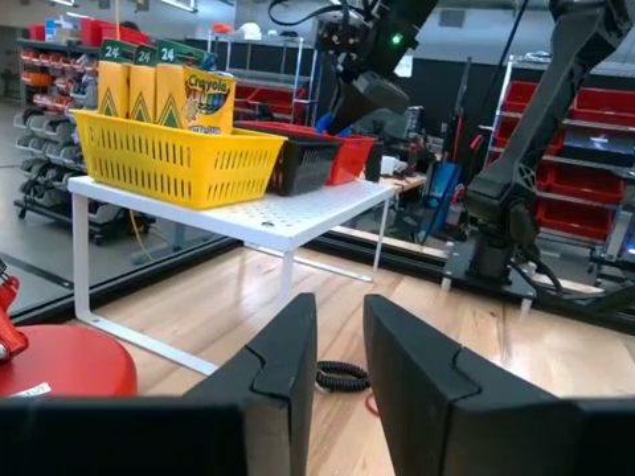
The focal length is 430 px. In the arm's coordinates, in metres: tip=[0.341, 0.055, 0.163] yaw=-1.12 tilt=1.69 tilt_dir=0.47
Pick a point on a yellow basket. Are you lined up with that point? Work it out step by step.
Yellow basket: at (173, 159)
Going straight down, the gripper lands: below the picture
Offset right in the picture ≈ -0.109 m
Offset up in the picture ≈ 0.218 m
Picture right, in the arm's axes = (cos(yaw), sin(yaw)) = (cos(-1.12), sin(-1.12)) = (0.436, -0.900)
Picture up, in the arm's axes = (-sin(yaw), cos(yaw)) = (0.900, 0.436)
Move = offset right × picture right + offset up × picture up = -0.109 × (0.436, -0.900) + 0.218 × (0.900, 0.436) = (0.149, 0.193) m
Goal = tip + move = (0.341, 0.055) + (0.149, 0.193) = (0.490, 0.248) m
Distance to move = √(0.149² + 0.193²) = 0.244 m
Lined up (within 0.02 m)? 0.244 ≥ 0.02, so no
